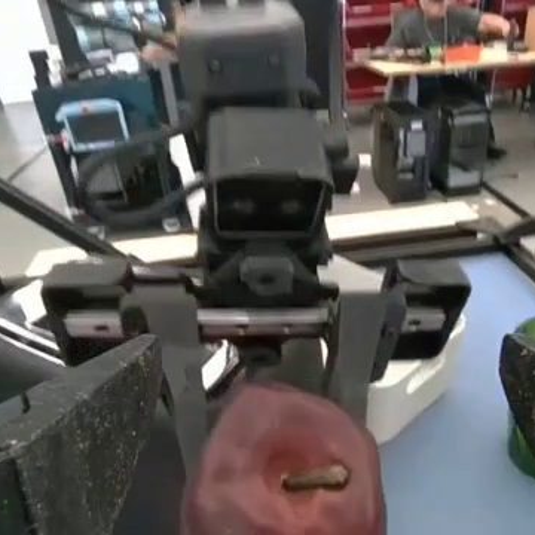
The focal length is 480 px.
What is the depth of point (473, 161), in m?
2.891
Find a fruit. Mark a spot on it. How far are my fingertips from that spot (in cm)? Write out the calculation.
Where the fingertips would meet: pixel (329, 350), depth ≈ 10.9 cm
Fruit: pixel (281, 468), depth ≈ 13.1 cm
Forward = object depth − fingertip depth = 13.1 − 10.9 = 2.2 cm
Right of the fingertips ≈ -1.1 cm
Down from the fingertips ≈ 3.7 cm
Straight-line distance = √(forward² + right² + down²) = √(2.2² + (-1.1)² + 3.7²) = 4.4 cm
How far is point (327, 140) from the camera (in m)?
0.204
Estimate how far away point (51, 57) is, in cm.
243.7
